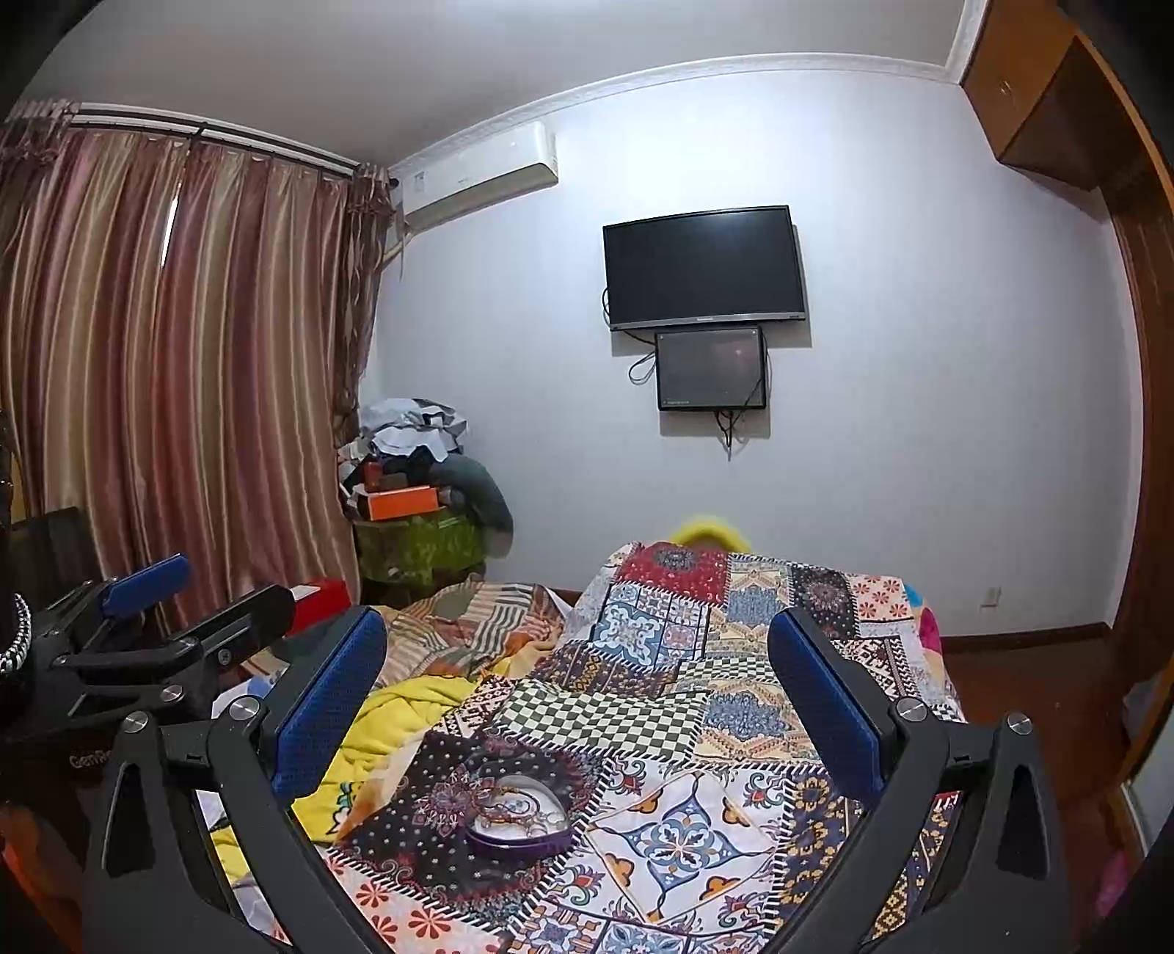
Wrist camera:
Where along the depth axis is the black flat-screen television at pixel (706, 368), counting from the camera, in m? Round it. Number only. 1.51
